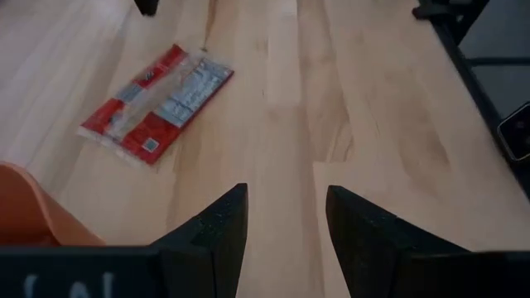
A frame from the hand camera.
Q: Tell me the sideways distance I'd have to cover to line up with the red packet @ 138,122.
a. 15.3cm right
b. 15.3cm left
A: b. 15.3cm left
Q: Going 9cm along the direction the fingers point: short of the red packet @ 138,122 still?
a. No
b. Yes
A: b. Yes
